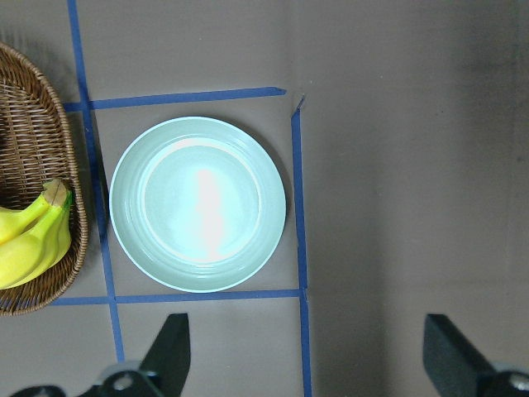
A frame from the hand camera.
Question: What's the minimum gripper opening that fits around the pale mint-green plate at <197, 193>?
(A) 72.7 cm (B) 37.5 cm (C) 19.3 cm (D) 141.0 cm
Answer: (C)

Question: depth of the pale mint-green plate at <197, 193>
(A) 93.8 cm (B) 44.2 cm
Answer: (B)

